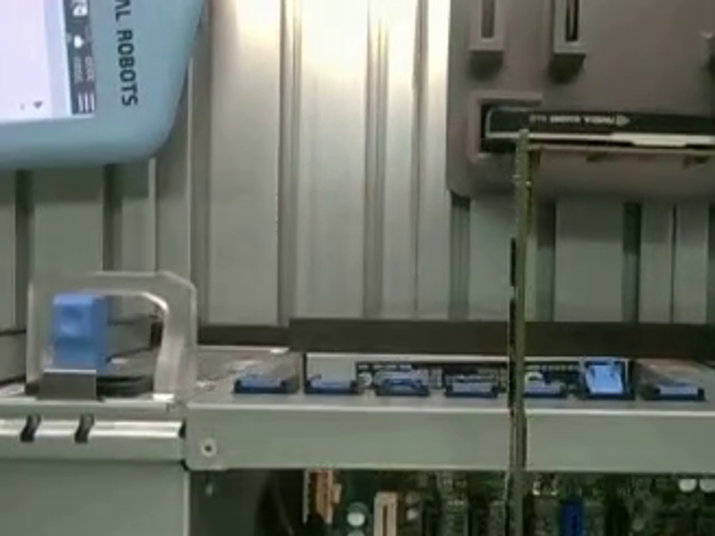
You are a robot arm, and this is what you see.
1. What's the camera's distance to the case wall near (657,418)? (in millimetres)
220 mm.
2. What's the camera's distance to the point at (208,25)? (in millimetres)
407 mm.
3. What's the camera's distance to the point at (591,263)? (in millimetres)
388 mm.
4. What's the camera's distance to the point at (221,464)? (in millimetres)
233 mm.
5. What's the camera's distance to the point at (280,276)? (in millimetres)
402 mm.
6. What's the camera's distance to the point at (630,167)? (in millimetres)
378 mm.
